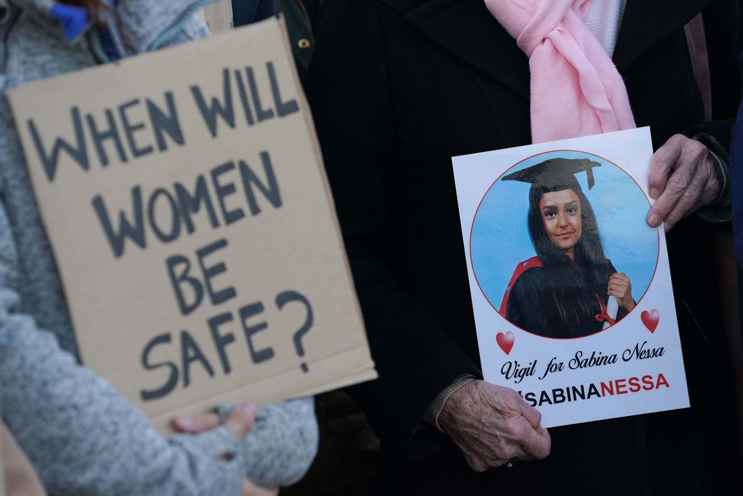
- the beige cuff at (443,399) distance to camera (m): 1.073
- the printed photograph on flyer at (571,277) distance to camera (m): 1.066
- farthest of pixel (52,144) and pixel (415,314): pixel (415,314)
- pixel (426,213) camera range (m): 1.139
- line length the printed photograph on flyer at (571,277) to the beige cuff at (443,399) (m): 0.193
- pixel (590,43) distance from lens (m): 1.114
